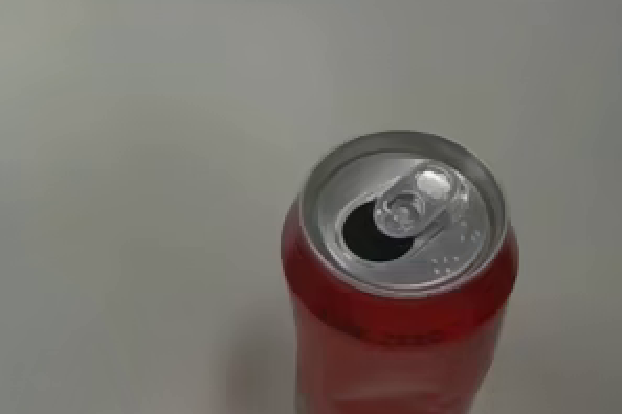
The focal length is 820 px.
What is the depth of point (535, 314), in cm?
34.4
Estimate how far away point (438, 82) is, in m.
0.415
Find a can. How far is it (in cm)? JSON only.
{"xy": [401, 281], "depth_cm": 20.7}
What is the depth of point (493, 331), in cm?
23.0
